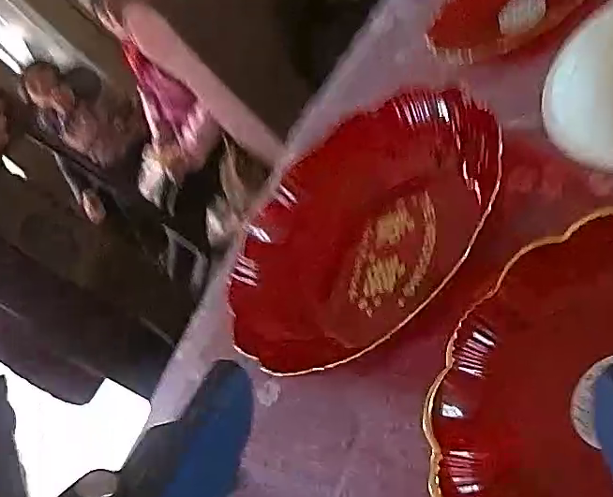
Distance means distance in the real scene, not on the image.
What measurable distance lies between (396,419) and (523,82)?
0.244 m

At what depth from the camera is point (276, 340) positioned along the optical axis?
1.185 feet

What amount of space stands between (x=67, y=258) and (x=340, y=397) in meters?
0.824

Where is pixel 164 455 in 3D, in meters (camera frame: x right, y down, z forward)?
(-0.024, 0.033, 0.088)

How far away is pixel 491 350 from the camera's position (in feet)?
0.836

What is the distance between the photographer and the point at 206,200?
1.839 meters

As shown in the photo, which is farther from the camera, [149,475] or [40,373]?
[40,373]

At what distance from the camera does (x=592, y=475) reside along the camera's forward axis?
0.662 feet

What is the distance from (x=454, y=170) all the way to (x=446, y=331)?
119 millimetres

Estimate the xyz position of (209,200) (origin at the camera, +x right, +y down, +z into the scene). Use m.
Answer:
(-0.316, -0.150, 1.847)

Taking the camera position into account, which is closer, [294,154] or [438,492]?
[438,492]

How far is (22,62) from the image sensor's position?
9.536ft

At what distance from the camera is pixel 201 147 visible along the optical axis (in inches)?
67.03

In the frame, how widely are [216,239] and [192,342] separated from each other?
799mm

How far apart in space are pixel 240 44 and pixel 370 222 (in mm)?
1160

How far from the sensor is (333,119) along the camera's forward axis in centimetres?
52.9

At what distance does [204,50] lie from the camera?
1377 millimetres

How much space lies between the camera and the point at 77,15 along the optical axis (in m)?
3.086

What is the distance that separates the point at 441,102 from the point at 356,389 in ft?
0.624

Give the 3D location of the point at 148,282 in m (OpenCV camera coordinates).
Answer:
(-0.313, 0.068, 1.105)

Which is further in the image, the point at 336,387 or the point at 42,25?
the point at 42,25

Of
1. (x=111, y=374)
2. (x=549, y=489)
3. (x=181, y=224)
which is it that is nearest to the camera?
(x=549, y=489)

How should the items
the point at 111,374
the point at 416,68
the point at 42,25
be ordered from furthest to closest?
the point at 42,25, the point at 111,374, the point at 416,68
